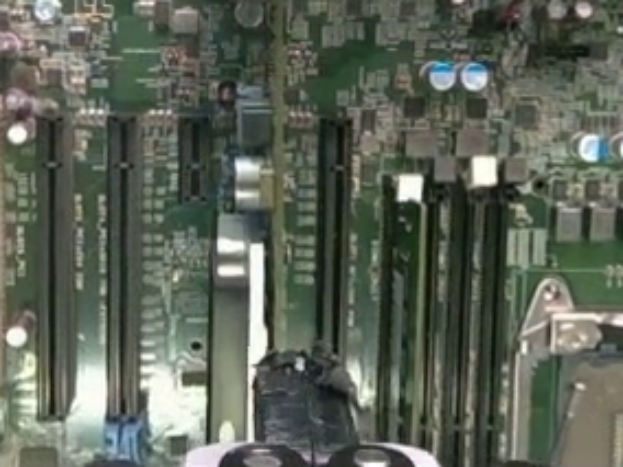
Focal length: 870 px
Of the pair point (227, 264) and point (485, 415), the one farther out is point (485, 415).
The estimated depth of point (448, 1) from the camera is 9.7 inches.
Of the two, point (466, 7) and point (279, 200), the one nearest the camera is point (279, 200).
